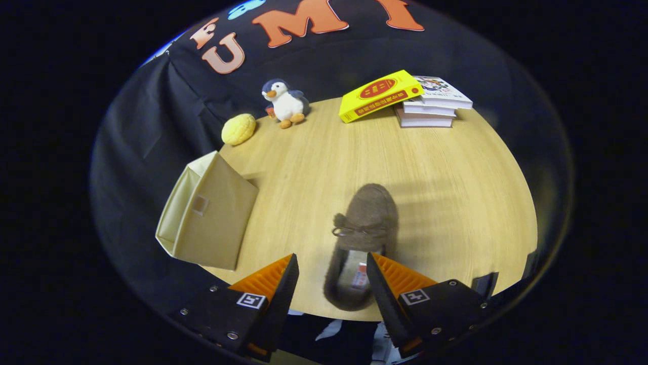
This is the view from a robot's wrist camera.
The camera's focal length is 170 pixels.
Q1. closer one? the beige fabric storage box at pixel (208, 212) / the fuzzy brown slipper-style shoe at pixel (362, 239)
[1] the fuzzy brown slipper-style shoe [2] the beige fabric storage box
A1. [1] the fuzzy brown slipper-style shoe

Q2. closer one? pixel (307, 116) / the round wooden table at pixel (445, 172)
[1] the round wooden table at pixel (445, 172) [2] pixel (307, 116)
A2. [1] the round wooden table at pixel (445, 172)

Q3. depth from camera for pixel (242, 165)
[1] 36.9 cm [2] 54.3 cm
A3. [2] 54.3 cm

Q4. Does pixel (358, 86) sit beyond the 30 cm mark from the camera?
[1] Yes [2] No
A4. [1] Yes

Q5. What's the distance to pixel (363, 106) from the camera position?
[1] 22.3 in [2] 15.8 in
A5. [2] 15.8 in

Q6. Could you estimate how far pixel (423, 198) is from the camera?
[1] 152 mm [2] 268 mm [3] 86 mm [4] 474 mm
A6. [2] 268 mm

